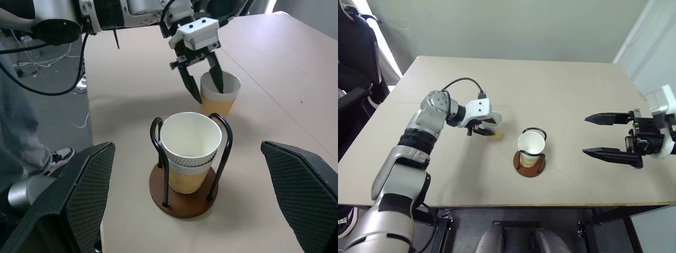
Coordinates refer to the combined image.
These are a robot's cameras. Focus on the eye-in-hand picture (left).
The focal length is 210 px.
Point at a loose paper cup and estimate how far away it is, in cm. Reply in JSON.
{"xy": [219, 97], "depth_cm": 34.6}
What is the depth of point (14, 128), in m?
0.81
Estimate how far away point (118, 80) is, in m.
0.49
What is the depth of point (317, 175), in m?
0.07
